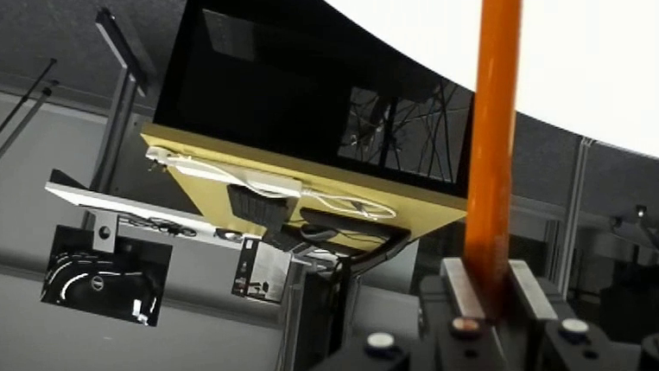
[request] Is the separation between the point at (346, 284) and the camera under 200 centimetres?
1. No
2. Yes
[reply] 2. Yes
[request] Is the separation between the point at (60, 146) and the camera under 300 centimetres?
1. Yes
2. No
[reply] 2. No
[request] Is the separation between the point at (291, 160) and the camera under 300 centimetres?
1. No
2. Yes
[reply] 2. Yes
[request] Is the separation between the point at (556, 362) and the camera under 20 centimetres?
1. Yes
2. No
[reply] 1. Yes
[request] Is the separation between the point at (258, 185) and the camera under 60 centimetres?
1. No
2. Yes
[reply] 1. No
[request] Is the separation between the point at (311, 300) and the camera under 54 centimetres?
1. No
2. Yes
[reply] 1. No
